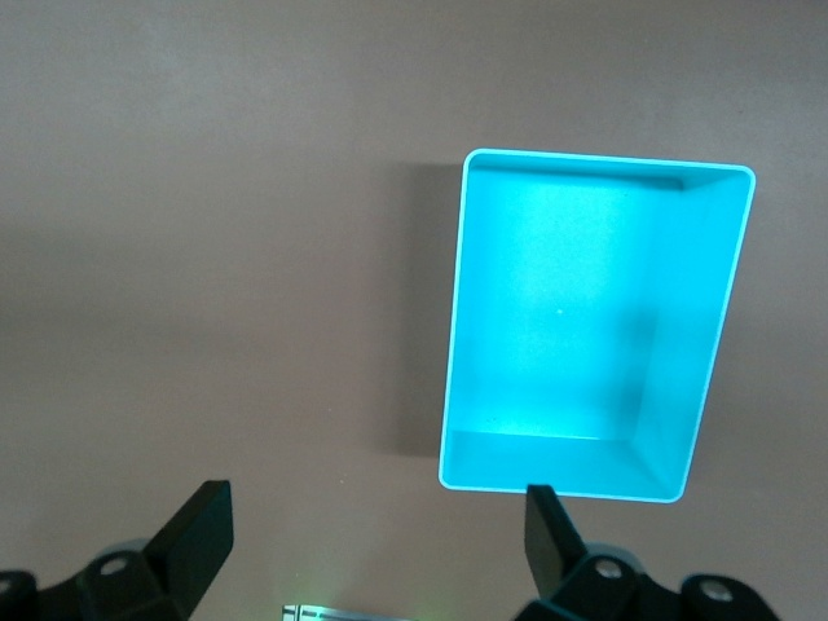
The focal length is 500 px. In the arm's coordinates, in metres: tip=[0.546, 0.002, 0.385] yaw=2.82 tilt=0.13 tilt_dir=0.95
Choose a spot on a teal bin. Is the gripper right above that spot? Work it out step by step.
Teal bin: at (597, 261)
Where the gripper would land: (417, 281)
Offset right in the picture ≈ 0.189 m
Offset up in the picture ≈ 0.020 m
Picture right, in the arm's axes = (cos(yaw), sin(yaw)) = (cos(2.82), sin(2.82)) = (-0.949, 0.316)
Picture up, in the arm's axes = (-sin(yaw), cos(yaw)) = (-0.316, -0.949)
Move = offset right × picture right + offset up × picture up = 0.189 × (-0.949, 0.316) + 0.020 × (-0.316, -0.949) = (-0.186, 0.041) m
Target = tip + move = (0.546, 0.002) + (-0.186, 0.041) = (0.360, 0.043) m
Distance to move = √((-0.186)² + 0.041²) = 0.190 m
Lined up (within 0.02 m)? 0.190 ≥ 0.02, so no
